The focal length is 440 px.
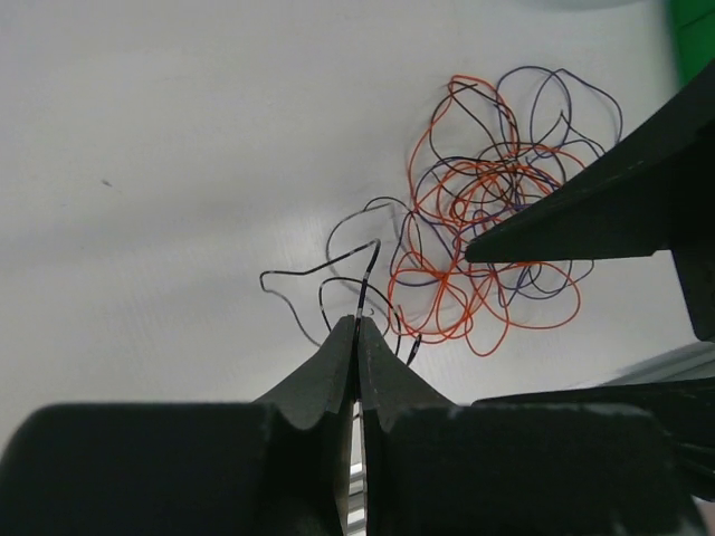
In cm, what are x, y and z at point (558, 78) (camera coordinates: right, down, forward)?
(17.8, -17.7, 39.1)

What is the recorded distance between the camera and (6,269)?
308 millimetres

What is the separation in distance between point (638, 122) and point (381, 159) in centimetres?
25.7

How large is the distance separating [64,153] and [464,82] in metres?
0.317

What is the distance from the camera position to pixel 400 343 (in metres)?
0.375

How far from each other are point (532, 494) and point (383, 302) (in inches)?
13.37

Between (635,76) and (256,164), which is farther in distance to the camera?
(635,76)

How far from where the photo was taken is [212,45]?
0.328 m

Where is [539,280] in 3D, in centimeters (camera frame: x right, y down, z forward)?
(16.4, 0.5, 40.0)

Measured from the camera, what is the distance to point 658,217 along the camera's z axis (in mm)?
153

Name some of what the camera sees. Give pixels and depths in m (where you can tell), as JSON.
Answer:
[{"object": "cables", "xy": [457, 211]}, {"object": "thin black strand", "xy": [365, 271]}, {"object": "table", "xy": [168, 134], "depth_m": 0.325}]

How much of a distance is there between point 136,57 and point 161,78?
0.071ft

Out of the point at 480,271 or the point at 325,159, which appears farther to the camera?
the point at 480,271

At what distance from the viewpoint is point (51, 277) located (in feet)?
1.032

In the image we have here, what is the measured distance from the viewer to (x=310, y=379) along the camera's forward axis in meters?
0.091

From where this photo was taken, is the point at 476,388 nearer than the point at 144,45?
No

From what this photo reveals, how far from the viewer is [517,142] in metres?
0.386

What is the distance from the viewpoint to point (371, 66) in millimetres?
354
